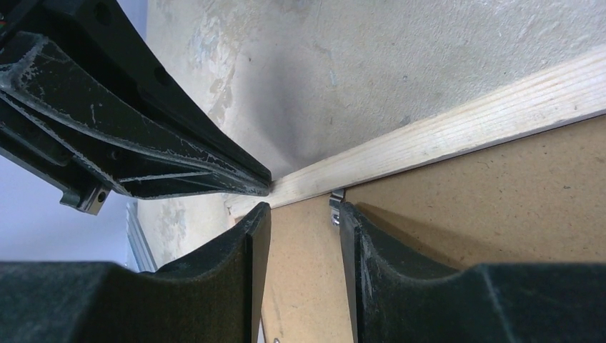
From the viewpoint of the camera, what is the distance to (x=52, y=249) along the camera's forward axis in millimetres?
576

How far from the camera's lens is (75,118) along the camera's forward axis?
11.1cm

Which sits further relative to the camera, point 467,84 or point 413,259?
point 467,84

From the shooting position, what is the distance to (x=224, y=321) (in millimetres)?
69

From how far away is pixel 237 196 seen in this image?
0.218 metres

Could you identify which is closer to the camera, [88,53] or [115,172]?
[88,53]

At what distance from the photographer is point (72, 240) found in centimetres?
59.2

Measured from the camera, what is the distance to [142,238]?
0.568 metres

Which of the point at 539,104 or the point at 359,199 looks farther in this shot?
the point at 359,199

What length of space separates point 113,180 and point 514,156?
0.582 feet

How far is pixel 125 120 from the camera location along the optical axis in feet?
0.416

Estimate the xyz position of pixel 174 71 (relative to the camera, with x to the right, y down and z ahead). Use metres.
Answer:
(-0.162, -0.127, 0.371)

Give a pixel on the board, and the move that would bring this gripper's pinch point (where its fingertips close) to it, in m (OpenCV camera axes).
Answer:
(500,200), offset (0.068, -0.007, -0.043)

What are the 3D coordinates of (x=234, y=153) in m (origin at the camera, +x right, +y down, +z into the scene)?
(-0.039, -0.012, 0.165)

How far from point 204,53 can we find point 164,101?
18.4cm

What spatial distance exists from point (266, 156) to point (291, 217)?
57 mm

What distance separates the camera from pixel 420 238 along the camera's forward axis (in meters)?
0.126

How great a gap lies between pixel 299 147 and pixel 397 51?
0.272 feet
